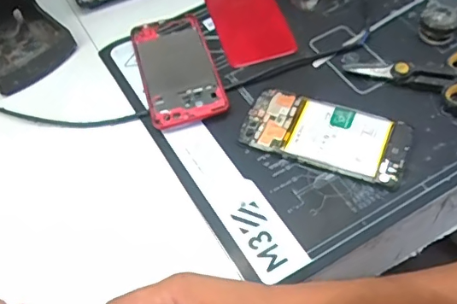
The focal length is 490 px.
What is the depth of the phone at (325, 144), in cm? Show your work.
Edges: (247, 115), (406, 158)
True size parallel to the image plane ≈ 15.1 cm
Apparent size = √((406 − 247)² + (158 − 115)²) = 165 px
Depth = focal length × true size / apparent size = 490 × 15.1 / 165 = 44.8 cm
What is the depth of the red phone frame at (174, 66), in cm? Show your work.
Edges: (166, 20), (193, 123)
True size parallel to the image plane ≈ 10.9 cm
Apparent size = √((193 − 166)² + (123 − 20)²) = 106 px
Depth = focal length × true size / apparent size = 490 × 10.9 / 106 = 50.4 cm
